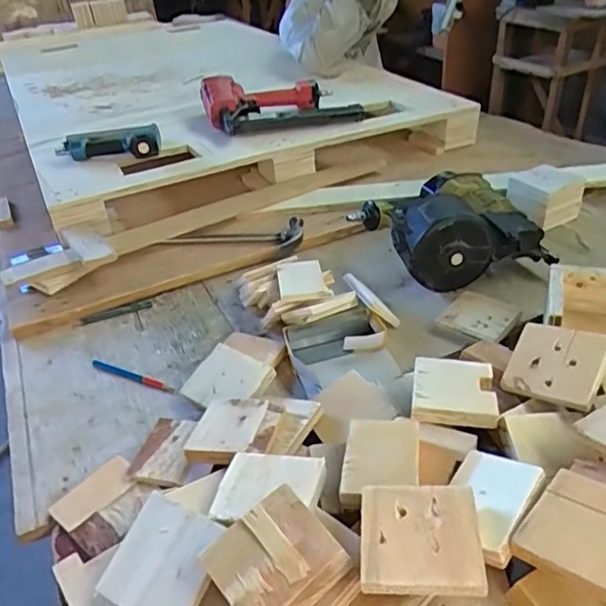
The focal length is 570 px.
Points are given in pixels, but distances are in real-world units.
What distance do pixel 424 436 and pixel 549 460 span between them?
0.118m

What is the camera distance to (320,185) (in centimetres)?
110.5

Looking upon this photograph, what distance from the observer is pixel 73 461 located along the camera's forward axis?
63.8cm

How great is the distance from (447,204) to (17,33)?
1.730 metres

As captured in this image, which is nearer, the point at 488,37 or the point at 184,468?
the point at 184,468

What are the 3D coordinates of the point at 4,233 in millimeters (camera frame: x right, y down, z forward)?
(-537, -125, 1026)

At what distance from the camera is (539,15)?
2.243 metres

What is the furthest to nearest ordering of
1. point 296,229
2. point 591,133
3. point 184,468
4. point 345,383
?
point 591,133 → point 296,229 → point 345,383 → point 184,468

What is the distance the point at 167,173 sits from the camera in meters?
1.017

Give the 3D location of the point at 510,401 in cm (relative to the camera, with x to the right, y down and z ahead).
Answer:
(22.2, 10.6, 60.8)

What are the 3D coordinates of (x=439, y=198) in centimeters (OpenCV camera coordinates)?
(20.1, -15.3, 83.7)

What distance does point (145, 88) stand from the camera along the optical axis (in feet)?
4.793

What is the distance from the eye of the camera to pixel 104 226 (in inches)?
38.99

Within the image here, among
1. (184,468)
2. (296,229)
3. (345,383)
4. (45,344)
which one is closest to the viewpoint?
(184,468)

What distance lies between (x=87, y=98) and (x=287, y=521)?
4.319 feet

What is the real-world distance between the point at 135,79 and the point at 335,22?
0.549 metres

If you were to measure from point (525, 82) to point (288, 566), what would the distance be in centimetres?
246.9

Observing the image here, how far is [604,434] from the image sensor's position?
0.511 meters

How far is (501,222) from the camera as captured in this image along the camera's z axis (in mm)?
841

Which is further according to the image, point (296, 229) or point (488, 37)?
point (488, 37)

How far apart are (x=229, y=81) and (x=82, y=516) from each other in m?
1.028

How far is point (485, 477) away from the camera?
499 mm

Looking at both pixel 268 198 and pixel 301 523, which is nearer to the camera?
pixel 301 523
